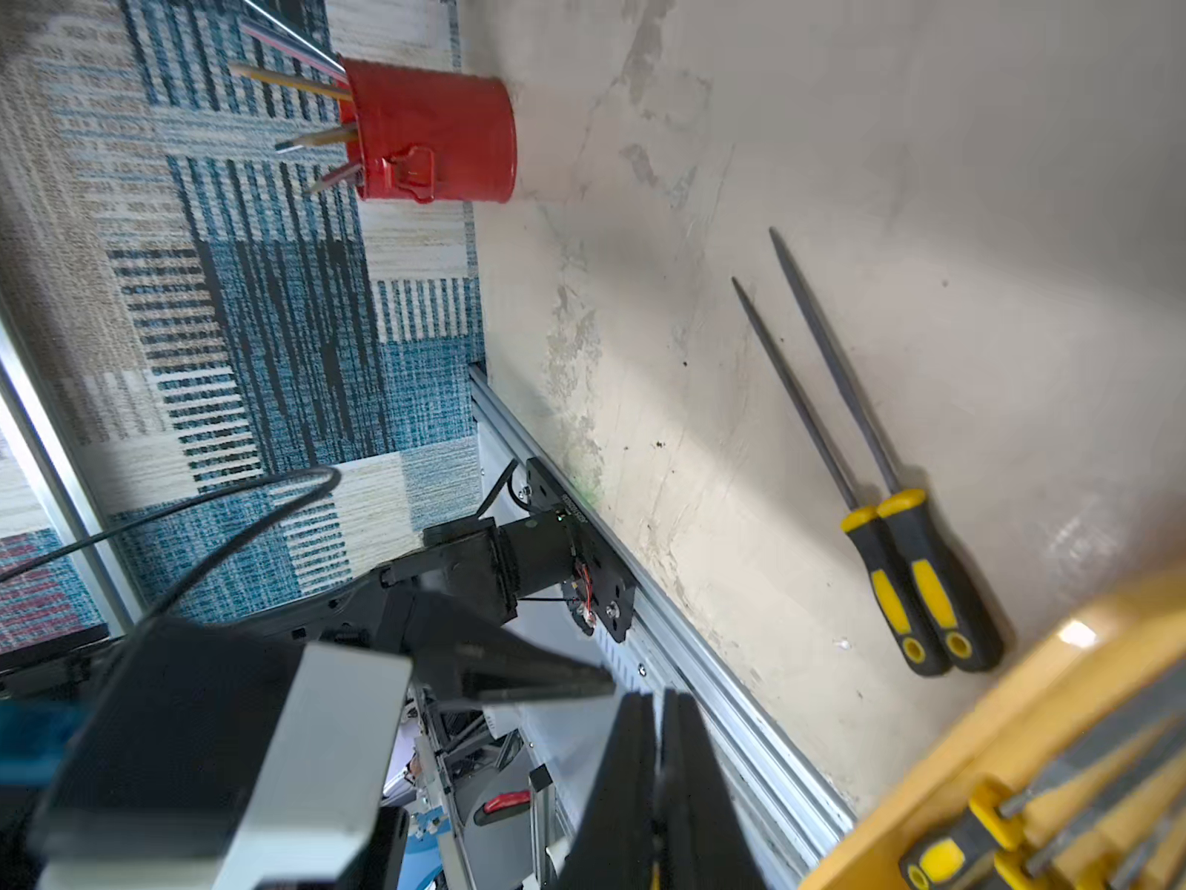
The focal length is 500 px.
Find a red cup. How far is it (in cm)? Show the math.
Position in the image: (436, 146)
Edges: (358, 130), (515, 130)
Size in pixels = 515 - 358 = 157 px
Physical size ~ 11.6 cm
Depth = focal length * physical size / size in pixels = 500 * 11.6 / 157 = 36.9 cm
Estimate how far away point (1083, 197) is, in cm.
13.4
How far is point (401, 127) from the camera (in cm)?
37.2
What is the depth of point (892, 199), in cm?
17.5
